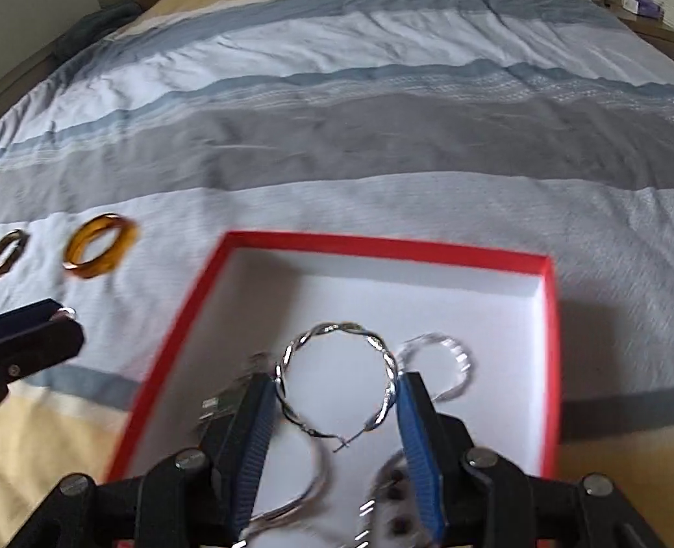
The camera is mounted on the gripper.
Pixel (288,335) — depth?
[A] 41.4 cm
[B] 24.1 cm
B
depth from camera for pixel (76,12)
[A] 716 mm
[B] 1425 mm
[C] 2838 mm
B
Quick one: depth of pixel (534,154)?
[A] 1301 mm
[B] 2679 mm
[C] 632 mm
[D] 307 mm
D
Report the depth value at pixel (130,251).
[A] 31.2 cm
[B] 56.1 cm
A
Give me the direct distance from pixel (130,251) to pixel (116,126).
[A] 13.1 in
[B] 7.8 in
A
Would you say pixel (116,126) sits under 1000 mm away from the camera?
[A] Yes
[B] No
A
